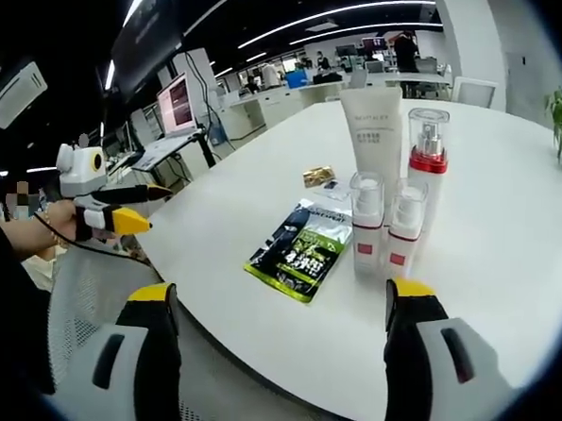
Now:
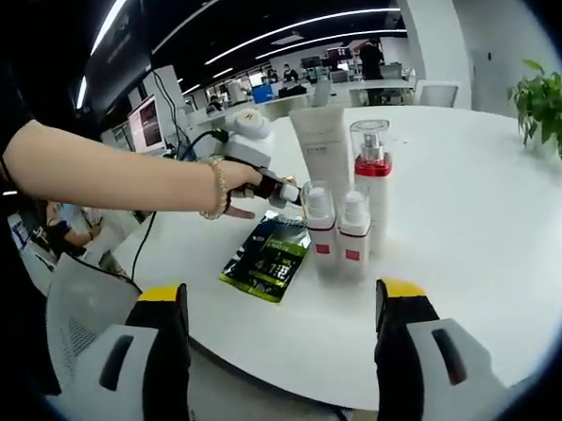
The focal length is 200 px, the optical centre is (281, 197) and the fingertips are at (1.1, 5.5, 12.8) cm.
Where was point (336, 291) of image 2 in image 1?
[374, 296]
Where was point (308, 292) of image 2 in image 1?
[342, 294]
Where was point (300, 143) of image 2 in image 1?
[350, 128]
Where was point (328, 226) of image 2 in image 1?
[376, 224]
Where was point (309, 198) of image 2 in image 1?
[358, 191]
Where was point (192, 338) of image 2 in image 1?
[209, 333]
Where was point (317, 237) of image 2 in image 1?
[361, 235]
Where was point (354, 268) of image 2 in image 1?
[396, 273]
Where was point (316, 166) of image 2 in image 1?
[366, 155]
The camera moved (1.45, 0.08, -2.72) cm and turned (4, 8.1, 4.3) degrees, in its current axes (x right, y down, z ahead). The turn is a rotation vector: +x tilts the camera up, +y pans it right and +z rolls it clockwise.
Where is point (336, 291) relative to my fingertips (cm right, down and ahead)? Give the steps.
Same point in image 1: (374, 296)
Lens distortion: too large to triangulate
Estimated depth: about 21.7 cm
Right of the camera: about 6.8 cm
Down from the camera: about 11.4 cm
Offset = (right, down, depth) - fingertips = (6.8, 11.4, 21.7) - (1.1, 5.5, 12.8) = (5.7, 5.9, 8.9) cm
Between the fingers? no
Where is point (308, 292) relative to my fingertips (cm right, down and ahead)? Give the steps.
Same point in image 1: (342, 294)
Lens distortion: too large to triangulate
Estimated depth: about 22.7 cm
Right of the camera: about 3.4 cm
Down from the camera: about 11.8 cm
Offset = (right, down, depth) - fingertips = (3.4, 11.8, 22.7) - (1.1, 5.5, 12.8) = (2.3, 6.3, 9.9) cm
Between the fingers? no
